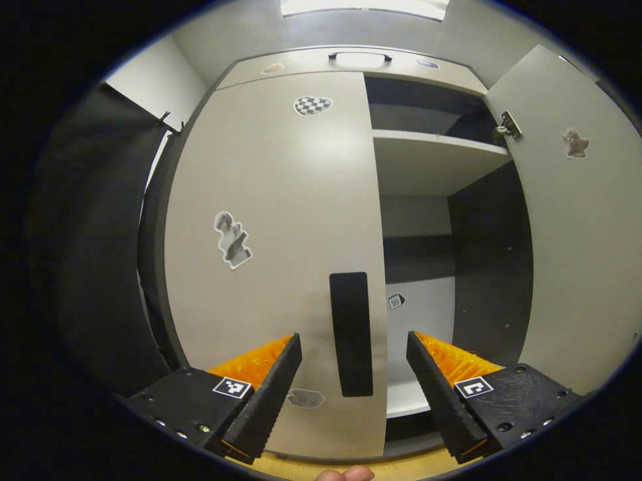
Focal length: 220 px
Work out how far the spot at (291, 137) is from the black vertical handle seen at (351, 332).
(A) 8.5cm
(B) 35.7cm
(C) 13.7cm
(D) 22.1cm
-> D
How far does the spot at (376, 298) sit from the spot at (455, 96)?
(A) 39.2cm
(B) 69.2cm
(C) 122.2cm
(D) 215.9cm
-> A
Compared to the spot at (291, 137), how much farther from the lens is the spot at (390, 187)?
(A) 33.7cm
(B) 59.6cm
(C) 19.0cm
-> C
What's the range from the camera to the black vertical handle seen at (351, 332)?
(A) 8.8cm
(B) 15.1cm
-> B
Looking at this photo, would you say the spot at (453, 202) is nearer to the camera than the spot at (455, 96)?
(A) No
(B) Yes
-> A
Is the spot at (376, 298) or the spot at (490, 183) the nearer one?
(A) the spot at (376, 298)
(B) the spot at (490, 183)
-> A
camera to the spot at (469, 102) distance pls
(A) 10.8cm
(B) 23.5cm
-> B
